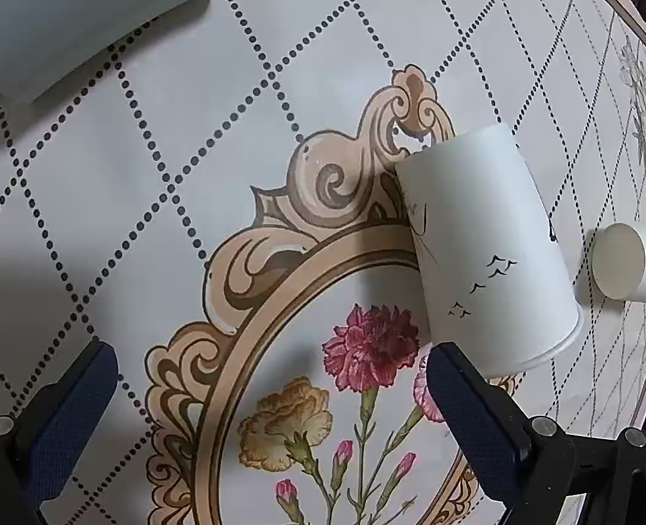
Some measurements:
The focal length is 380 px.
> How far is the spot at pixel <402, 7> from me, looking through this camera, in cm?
Its depth is about 15.8 centimetres.
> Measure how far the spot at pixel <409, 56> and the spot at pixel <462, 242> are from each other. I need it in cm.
Close to 10.0 centimetres.
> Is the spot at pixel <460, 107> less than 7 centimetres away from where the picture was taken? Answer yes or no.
no
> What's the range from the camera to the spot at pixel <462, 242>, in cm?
Around 12.6 centimetres.
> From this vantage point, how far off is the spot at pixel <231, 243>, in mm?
Looks like 147 millimetres.
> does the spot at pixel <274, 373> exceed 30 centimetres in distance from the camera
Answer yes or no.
no
